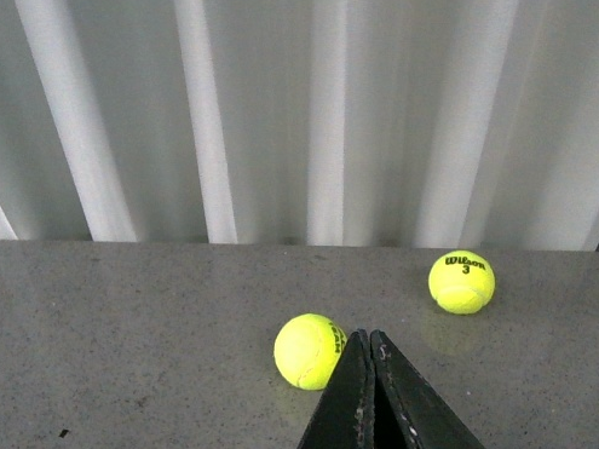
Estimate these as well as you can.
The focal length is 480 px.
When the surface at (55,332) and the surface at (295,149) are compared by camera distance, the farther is the surface at (295,149).
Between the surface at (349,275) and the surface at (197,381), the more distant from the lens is the surface at (349,275).
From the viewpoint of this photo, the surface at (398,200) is 0.628 meters away.
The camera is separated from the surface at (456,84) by 0.532 meters.
